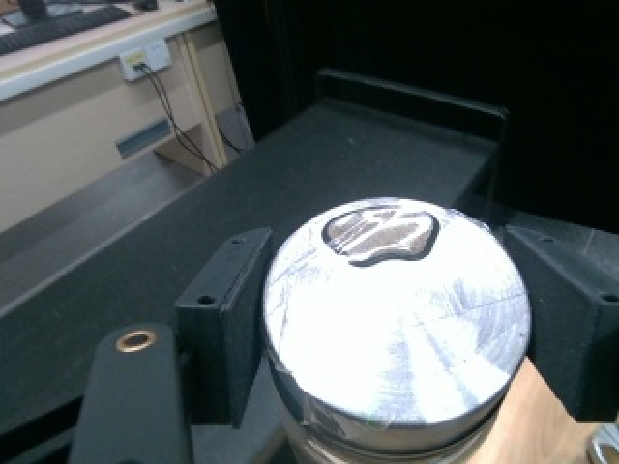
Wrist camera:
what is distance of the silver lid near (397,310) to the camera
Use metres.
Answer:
Its depth is about 0.080 metres.
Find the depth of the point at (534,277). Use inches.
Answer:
3.4 inches from the camera.
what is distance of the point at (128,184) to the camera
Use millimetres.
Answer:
Its depth is about 2139 millimetres.
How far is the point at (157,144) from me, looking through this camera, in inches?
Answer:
It's about 68.6 inches away.
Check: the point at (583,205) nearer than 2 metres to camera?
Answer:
yes
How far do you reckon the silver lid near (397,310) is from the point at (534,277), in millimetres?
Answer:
They're about 33 millimetres apart.
